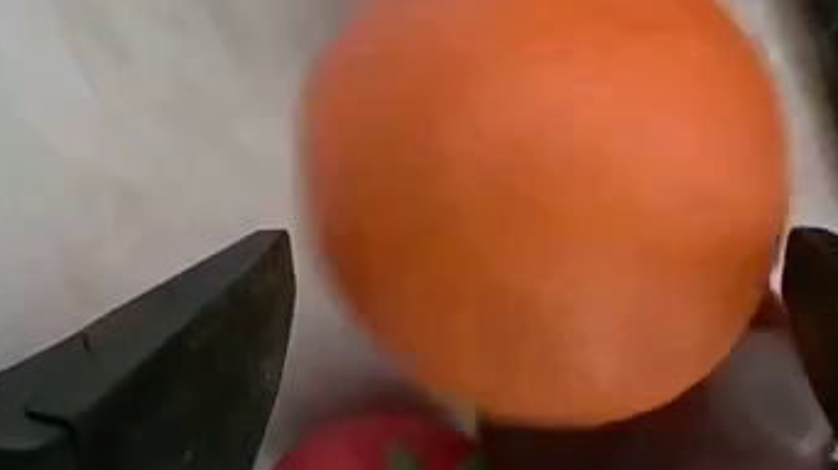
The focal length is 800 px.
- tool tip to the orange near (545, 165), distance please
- Around 0.021 metres, I'd say.
